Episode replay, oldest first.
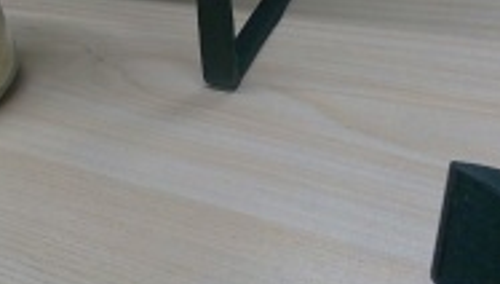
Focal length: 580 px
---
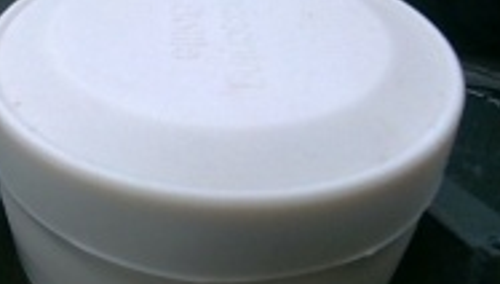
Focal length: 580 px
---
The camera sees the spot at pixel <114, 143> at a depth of 0.06 metres.
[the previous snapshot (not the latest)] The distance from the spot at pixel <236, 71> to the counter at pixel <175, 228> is 0.06 metres.
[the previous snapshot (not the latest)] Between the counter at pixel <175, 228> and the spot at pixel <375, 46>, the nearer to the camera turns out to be the counter at pixel <175, 228>.
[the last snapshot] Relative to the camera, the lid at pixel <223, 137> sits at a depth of 0.07 metres.
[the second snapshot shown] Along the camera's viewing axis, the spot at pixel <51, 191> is 0.06 metres out.
